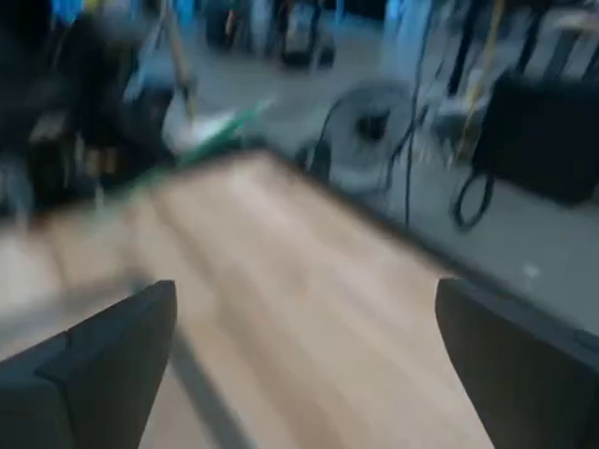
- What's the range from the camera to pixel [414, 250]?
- Roughly 541mm.
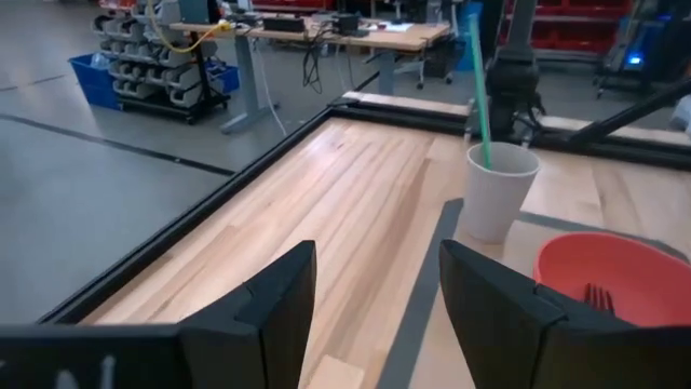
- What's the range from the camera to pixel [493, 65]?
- Roughly 623mm.
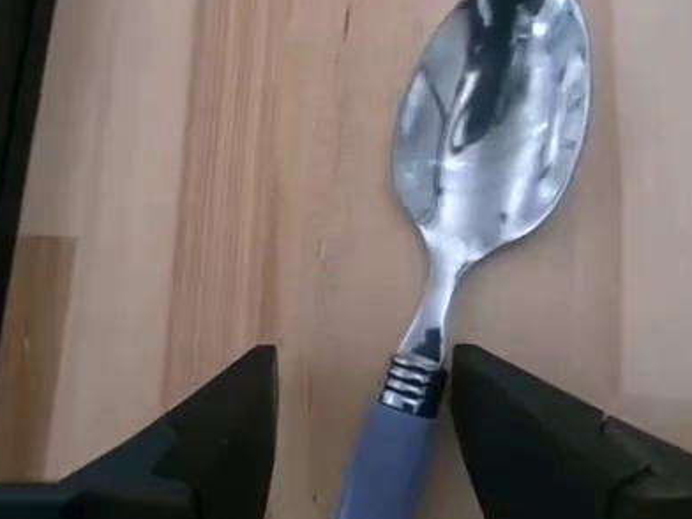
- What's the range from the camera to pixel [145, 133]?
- Roughly 110mm.
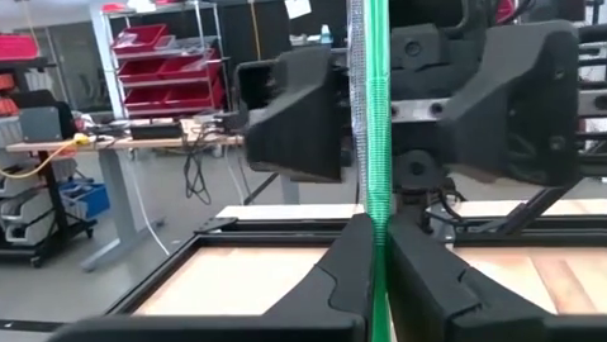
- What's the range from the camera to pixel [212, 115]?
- Roughly 2299mm.
